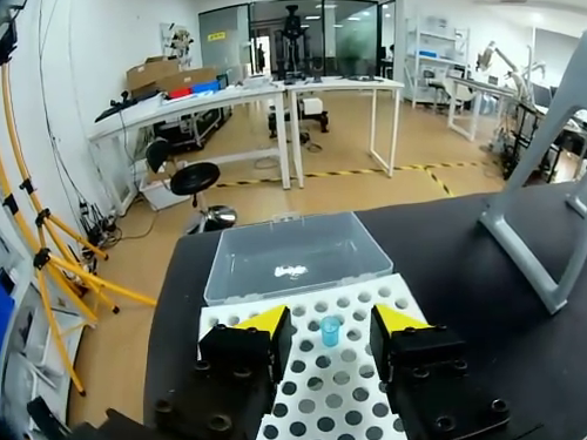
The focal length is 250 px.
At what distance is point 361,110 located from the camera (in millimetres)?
3518

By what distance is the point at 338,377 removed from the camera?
10.4 cm

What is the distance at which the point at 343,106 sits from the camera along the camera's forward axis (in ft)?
12.46

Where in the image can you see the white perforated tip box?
(295, 391)

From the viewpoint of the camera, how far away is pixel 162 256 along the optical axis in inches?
55.05

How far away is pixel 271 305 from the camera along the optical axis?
0.14m

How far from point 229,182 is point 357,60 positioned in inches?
182.01

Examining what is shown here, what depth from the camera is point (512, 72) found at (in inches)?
58.38

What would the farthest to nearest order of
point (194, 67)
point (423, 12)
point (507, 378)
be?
point (194, 67), point (423, 12), point (507, 378)

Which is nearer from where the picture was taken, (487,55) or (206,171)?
(206,171)

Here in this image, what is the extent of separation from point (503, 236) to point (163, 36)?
4.35 metres

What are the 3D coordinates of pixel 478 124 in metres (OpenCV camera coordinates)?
(2.860, -1.520, 2.922)

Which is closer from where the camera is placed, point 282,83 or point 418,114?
point 282,83

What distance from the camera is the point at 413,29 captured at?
307.1cm

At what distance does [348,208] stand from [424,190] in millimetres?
632

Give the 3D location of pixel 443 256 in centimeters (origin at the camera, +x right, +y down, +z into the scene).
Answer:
(15.8, 4.0, 23.0)

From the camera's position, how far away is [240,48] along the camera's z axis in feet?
14.51

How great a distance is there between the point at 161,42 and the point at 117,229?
9.601 ft
